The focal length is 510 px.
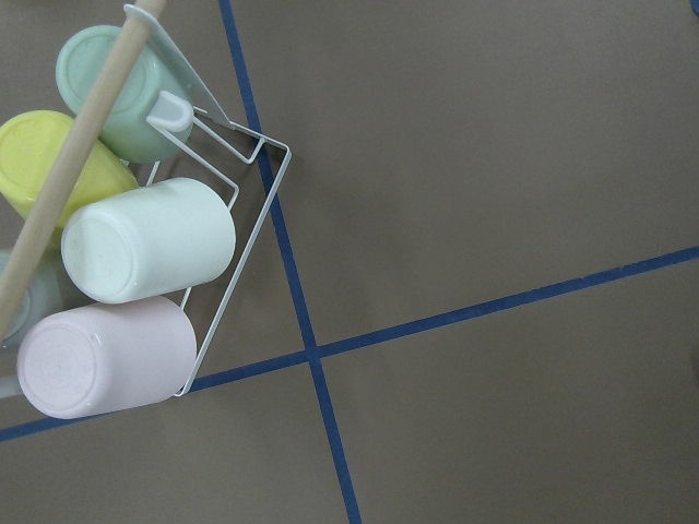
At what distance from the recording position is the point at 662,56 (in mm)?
436

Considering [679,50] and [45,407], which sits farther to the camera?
[679,50]

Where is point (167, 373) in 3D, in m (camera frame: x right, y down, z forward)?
(-0.112, 0.067, 0.312)

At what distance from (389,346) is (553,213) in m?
0.18

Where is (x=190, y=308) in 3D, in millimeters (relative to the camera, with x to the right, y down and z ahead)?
(-135, 37, 429)

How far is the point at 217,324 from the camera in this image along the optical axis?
0.43 m

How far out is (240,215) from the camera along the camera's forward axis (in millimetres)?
434

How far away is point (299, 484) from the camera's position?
41.5 centimetres

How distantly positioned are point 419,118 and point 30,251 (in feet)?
1.02

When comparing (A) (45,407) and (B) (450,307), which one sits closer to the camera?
(A) (45,407)

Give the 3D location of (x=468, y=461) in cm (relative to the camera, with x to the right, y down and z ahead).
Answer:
(9.6, 15.9, 41.2)

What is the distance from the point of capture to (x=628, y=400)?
1.353 feet

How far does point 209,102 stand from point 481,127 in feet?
0.74

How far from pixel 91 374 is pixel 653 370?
0.41 metres

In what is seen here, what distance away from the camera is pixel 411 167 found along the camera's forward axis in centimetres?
43.4

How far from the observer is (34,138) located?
0.934 feet

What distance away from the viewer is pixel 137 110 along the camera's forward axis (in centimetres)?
29.1

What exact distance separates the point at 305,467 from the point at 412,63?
1.161 feet

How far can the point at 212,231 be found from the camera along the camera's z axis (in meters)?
0.32

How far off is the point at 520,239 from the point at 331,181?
167mm

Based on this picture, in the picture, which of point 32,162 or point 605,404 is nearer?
point 32,162
